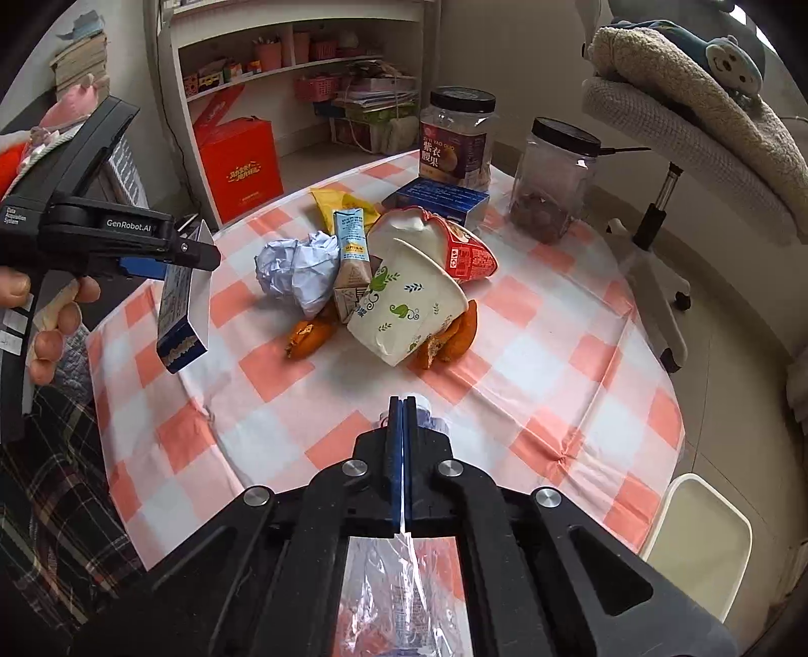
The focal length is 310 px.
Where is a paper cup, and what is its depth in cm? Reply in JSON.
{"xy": [410, 299], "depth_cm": 22.9}
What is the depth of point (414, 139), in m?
1.23
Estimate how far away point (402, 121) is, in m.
1.09
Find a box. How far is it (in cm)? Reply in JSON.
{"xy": [240, 158], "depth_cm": 76.9}
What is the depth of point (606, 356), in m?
0.27
